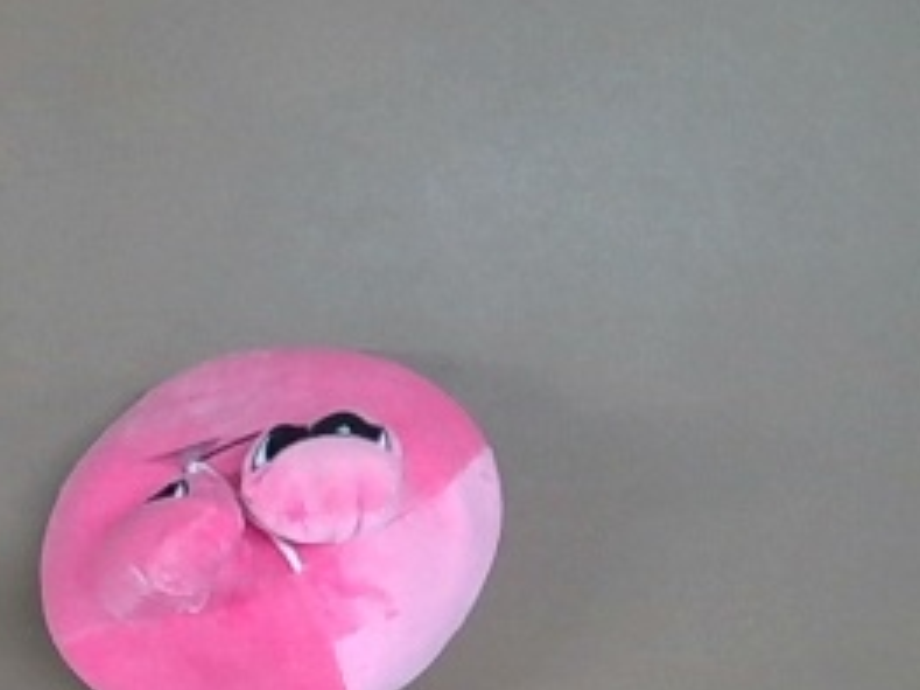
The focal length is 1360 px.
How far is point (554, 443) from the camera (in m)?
0.618
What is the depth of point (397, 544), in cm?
48.5
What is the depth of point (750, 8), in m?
0.591
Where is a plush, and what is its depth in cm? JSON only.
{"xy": [267, 548], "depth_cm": 46.7}
